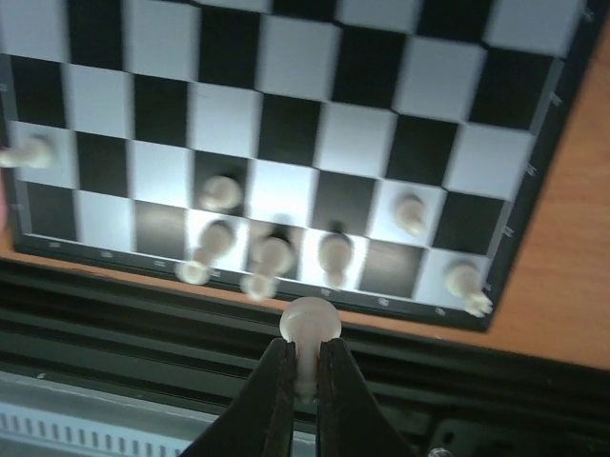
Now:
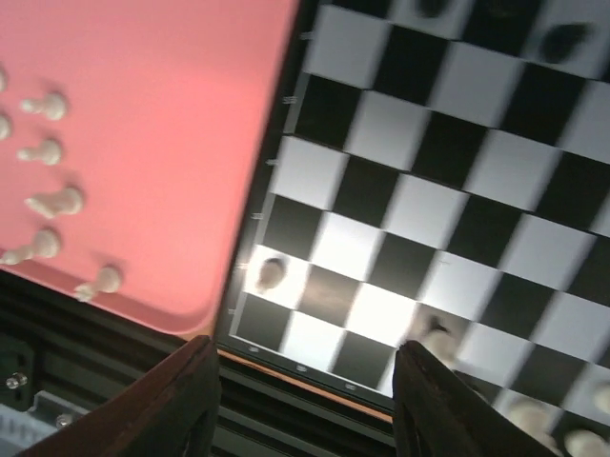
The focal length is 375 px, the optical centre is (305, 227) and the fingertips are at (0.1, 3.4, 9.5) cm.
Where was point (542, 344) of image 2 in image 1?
[325, 168]
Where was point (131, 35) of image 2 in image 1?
out of view
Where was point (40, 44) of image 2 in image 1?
out of view
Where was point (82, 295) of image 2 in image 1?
out of view
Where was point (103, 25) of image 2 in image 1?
out of view
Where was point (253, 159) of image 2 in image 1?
out of view
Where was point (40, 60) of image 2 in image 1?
out of view
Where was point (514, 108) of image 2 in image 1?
out of view
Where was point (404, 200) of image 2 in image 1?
[137, 29]
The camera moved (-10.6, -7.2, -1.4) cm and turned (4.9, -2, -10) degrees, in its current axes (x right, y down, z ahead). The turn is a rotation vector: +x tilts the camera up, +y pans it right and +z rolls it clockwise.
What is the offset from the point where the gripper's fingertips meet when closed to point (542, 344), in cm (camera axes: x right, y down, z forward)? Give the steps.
Same point in image 1: (325, 168)
Lens distortion: small
With the camera's turn undone = (325, 168) rotated by (-4.9, 2, 10) degrees = (345, 206)
Disparity in x = 345 − 542 = -197 px
Pixels from centre = 345 − 305 = 40 px
Depth = (focal length × move right − pixels from centre × move ahead) / disparity = (375 × (-10.6) − 40 × (-1.4)) / (-197) = (-3975 − (-56)) / (-197) = -3919 / (-197) = 19.9 cm
Right of the camera ≈ 12.8 cm
Down from the camera ≈ 6.3 cm
Offset = (right, down, depth) − fingertips = (12.8, 6.3, 19.9) − (0.1, 3.4, 9.5) = (12.7, 2.9, 10.4) cm
Between the fingers? no
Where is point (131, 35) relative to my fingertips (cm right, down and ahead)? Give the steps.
Same point in image 1: out of view, so can't triangulate
Estimated depth ≈ 21.1 cm
Right of the camera ≈ -10.0 cm
Down from the camera ≈ -11.0 cm
Offset = (right, down, depth) − fingertips = (-10.0, -11.0, 21.1) − (0.1, 3.4, 9.5) = (-10.1, -14.4, 11.6) cm
Between the fingers? no
